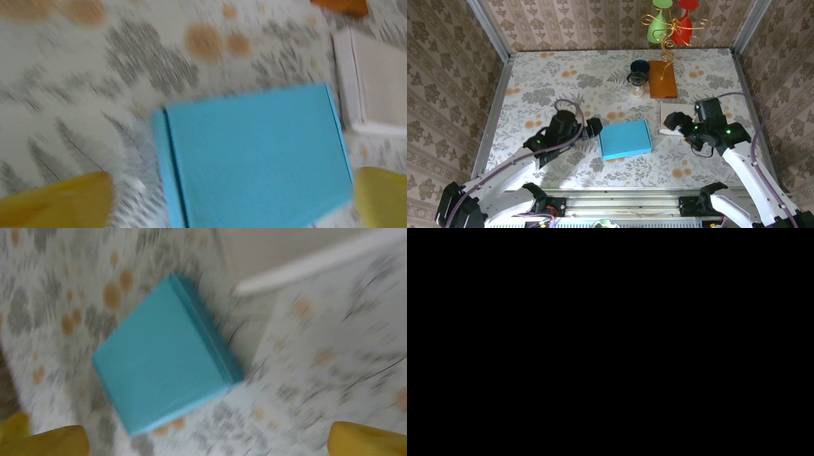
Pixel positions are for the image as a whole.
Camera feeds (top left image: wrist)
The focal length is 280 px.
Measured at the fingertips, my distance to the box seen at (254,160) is 142 mm.
